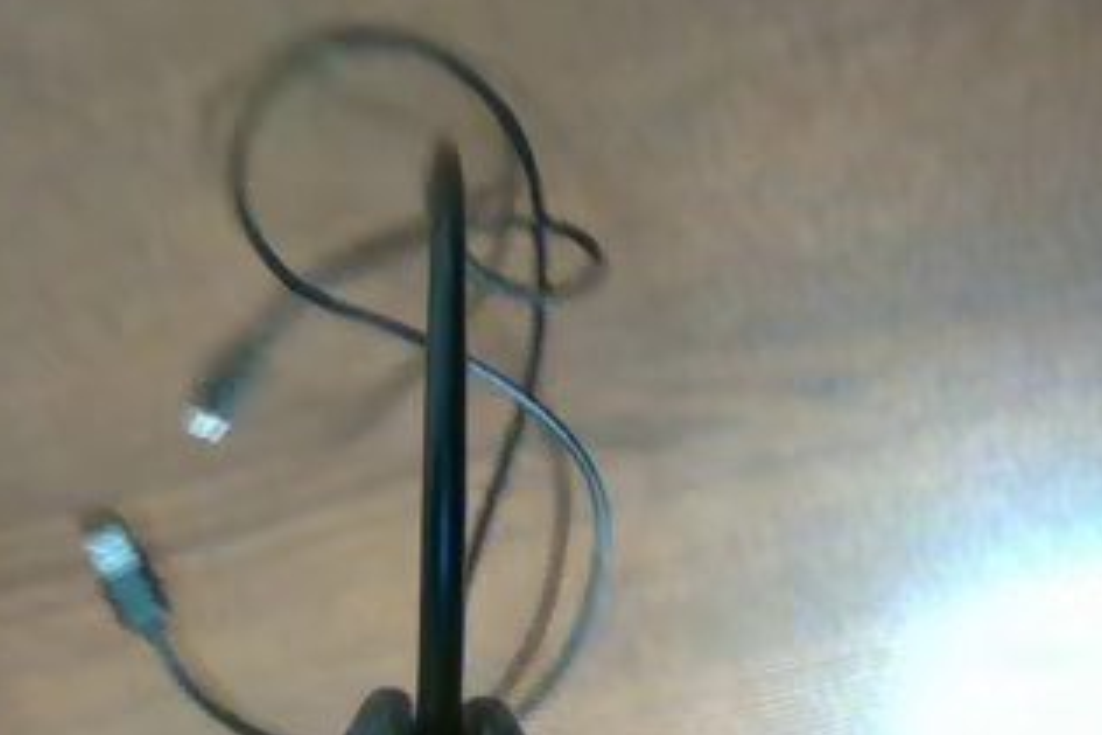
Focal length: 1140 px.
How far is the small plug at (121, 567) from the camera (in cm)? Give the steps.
Actual span ≈ 4.1 cm
Opposite edges: (94, 512), (155, 634)
Span in pixels = √((155 - 94)² + (634 - 512)²) = 136 px
Distance = focal length × actual span / span in pixels = 1140 × 4.1 / 136 = 34.4 cm
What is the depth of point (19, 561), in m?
0.35
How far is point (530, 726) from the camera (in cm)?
32.9
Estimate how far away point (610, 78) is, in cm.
30.9
